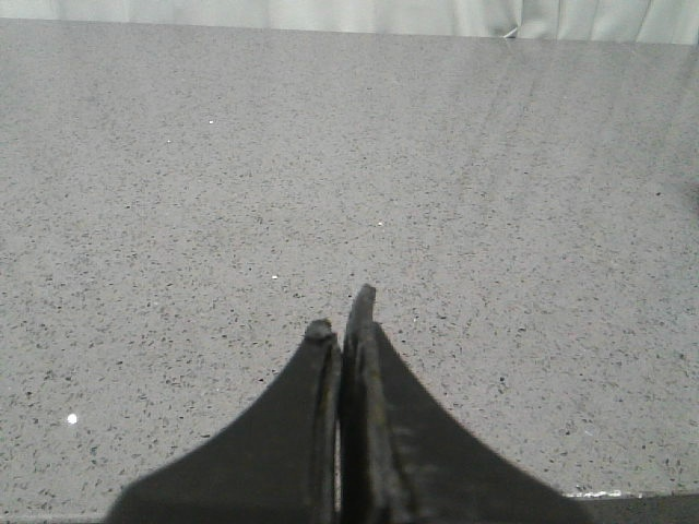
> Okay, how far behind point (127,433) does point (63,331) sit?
About 4.7 centimeters
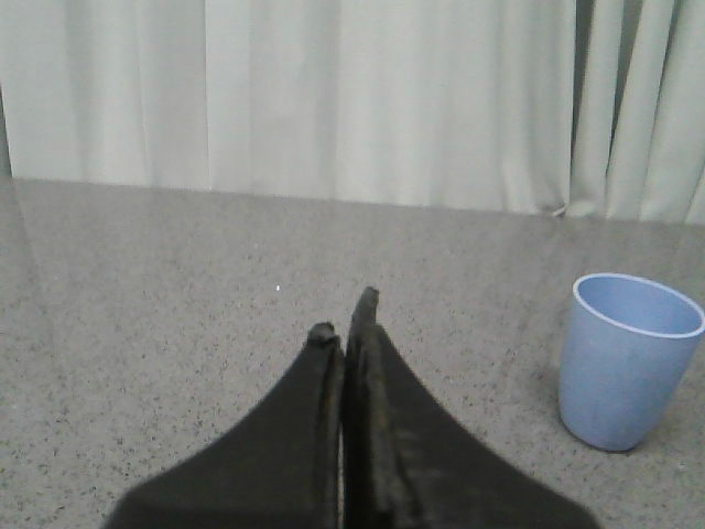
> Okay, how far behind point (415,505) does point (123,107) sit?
About 71.0 centimeters
